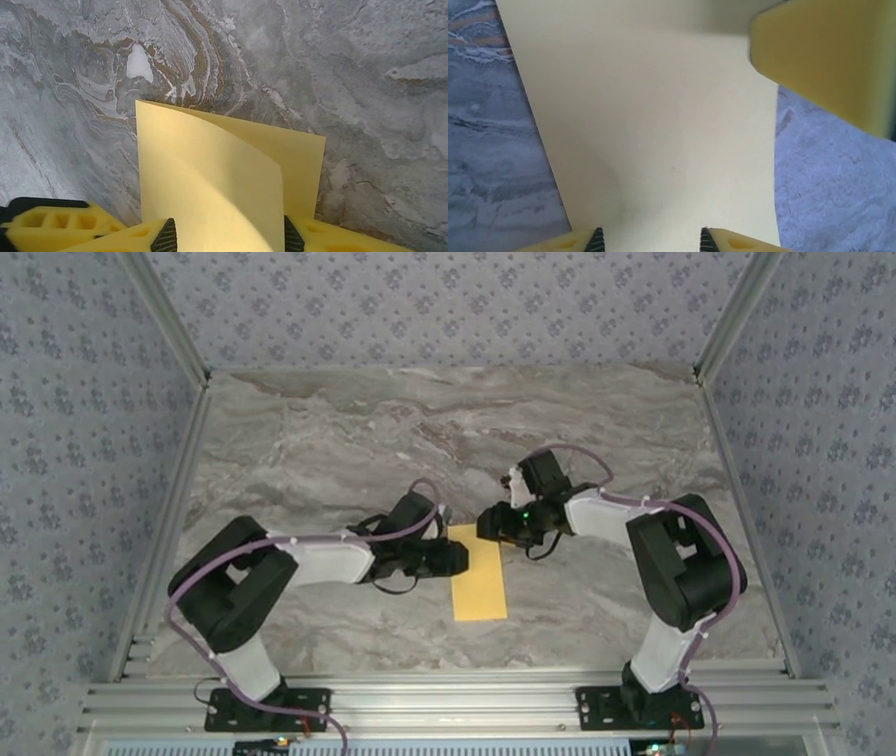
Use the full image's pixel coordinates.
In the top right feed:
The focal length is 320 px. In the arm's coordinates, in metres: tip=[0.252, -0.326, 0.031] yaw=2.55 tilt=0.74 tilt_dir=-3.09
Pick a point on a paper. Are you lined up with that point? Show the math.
Paper: at (652, 111)
Spot straight below the gripper: (624, 230)
Gap right in the picture ≈ 0.010 m
Gap up in the picture ≈ 0.041 m
Picture right, in the arm's axes = (cos(yaw), sin(yaw)) = (cos(2.55), sin(2.55)) = (-0.830, 0.558)
Picture up, in the arm's axes = (-sin(yaw), cos(yaw)) = (-0.558, -0.830)
Move = gap right × picture right + gap up × picture up = 0.010 × (-0.830, 0.558) + 0.041 × (-0.558, -0.830) = (-0.031, -0.028) m
Goal = tip + move = (0.252, -0.326) + (-0.031, -0.028) = (0.221, -0.354) m
Length of the move = √((-0.031)² + (-0.028)²) = 0.042 m
Lined up (within 0.02 m)? 0.042 ≥ 0.02, so no
